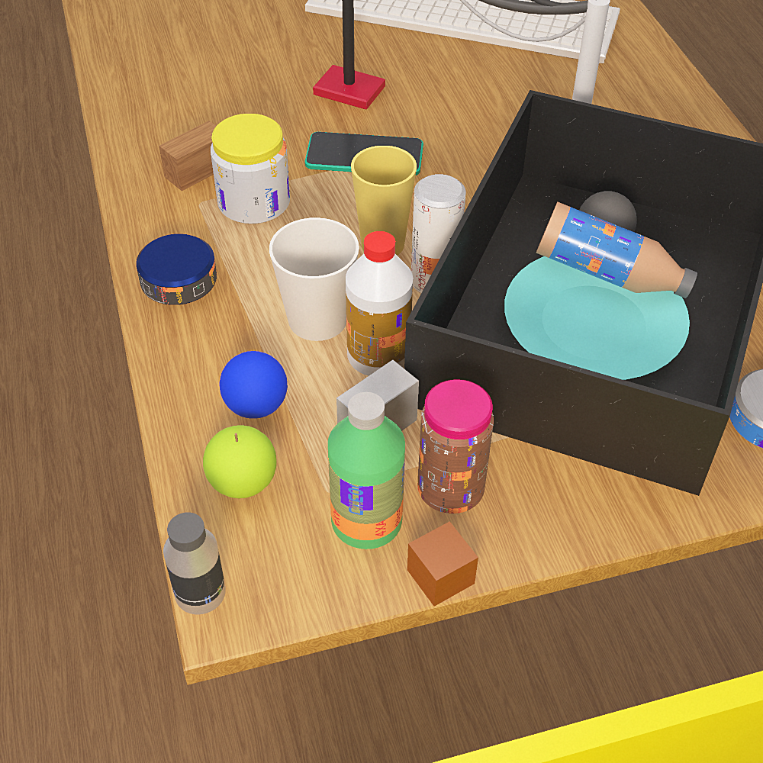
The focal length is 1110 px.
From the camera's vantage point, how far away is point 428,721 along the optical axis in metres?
1.895

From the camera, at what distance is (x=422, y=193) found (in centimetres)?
113.3

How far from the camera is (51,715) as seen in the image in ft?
6.223

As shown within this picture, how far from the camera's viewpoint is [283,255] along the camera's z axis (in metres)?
1.155

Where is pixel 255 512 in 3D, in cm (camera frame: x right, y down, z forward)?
(-11.8, 12.2, 103.6)

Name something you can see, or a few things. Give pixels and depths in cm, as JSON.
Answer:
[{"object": "block", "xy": [188, 156], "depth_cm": 131.6}, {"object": "jar", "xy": [455, 445], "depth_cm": 95.4}]

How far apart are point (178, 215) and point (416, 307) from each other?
0.401 meters

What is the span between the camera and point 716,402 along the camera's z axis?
44.26 inches

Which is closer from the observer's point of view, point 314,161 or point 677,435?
point 677,435

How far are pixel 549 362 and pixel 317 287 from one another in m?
0.251

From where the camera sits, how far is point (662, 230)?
129.6cm

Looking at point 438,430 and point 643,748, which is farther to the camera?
point 438,430

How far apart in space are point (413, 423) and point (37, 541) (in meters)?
1.258

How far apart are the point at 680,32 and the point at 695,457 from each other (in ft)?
8.590

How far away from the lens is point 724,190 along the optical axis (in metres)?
1.268

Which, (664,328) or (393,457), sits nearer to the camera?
(393,457)

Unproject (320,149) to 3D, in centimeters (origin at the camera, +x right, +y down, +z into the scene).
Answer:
(-7.6, -28.8, 138.2)

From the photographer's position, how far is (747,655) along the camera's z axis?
198.0 cm
